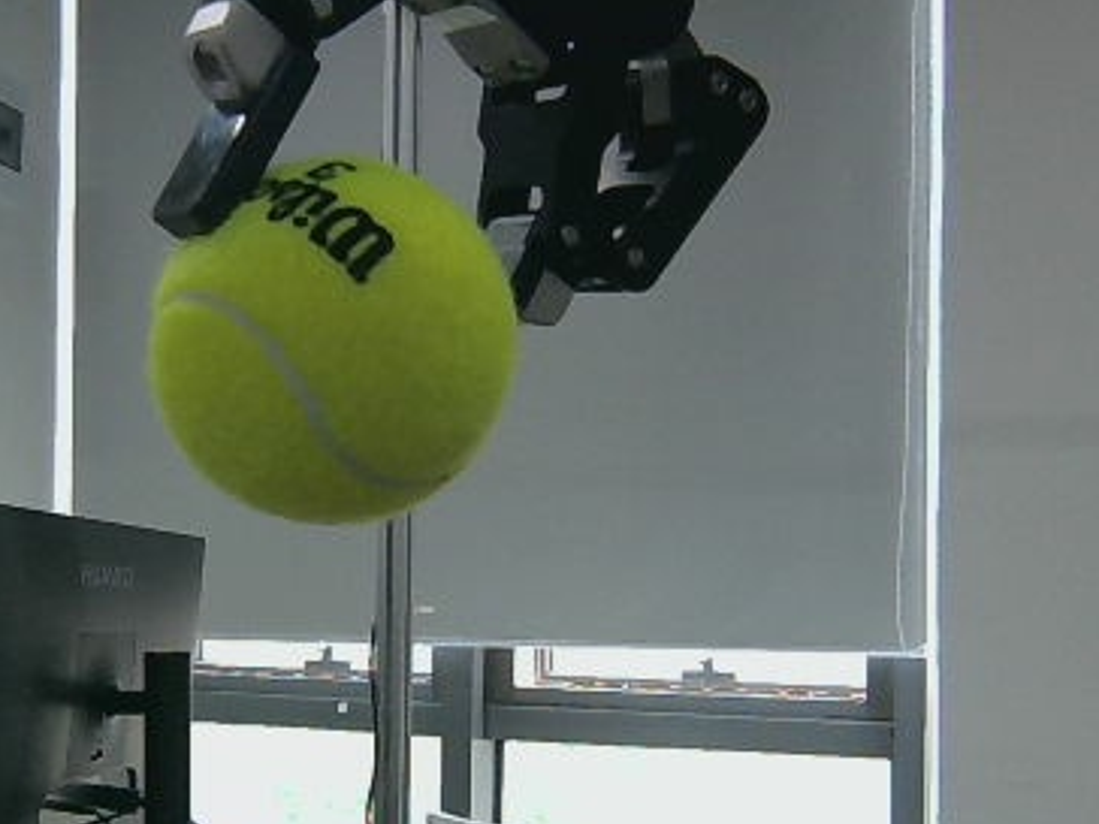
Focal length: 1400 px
1. Let's figure out how wide the ball near (333, 333) is.
I'd say 2.8 in.
2. Where along the depth axis is the ball near (333, 333), counting from the camera?
The camera is 9.9 in from the ball near (333, 333).
